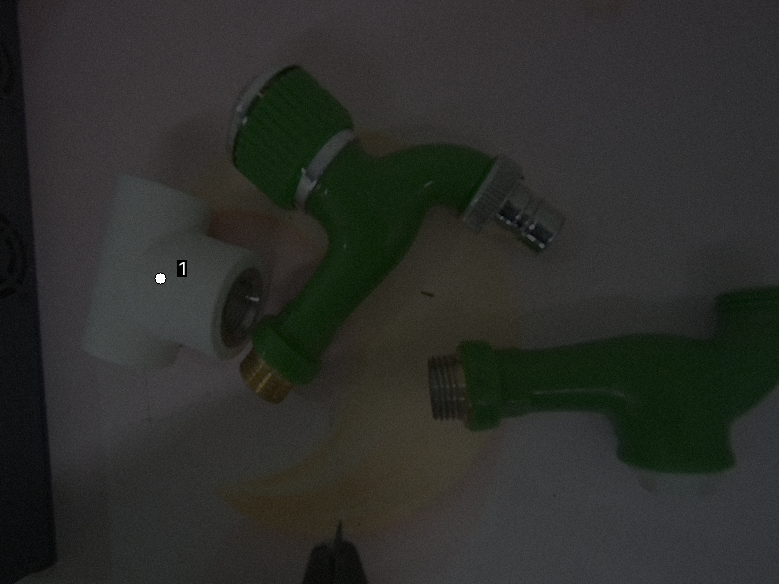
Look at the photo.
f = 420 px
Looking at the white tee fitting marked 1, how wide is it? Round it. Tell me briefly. The span of the white tee fitting marked 1 from edge to edge is 2 inches.
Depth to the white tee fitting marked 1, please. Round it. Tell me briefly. The white tee fitting marked 1 is at a depth of 5 inches.
